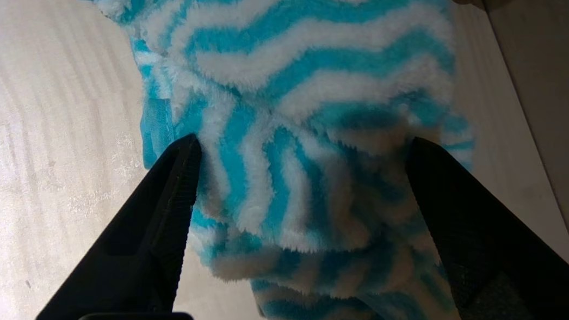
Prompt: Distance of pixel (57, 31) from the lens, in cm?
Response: Maybe 22.5 centimetres.

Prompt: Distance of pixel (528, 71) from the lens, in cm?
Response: Maybe 21.7 centimetres.

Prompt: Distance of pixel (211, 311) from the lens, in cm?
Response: Maybe 21.0 centimetres.

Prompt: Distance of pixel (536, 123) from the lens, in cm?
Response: Maybe 22.4 centimetres.

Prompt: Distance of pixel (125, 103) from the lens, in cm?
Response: Maybe 22.2 centimetres.

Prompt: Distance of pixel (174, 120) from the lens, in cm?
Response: Maybe 12.5 centimetres.

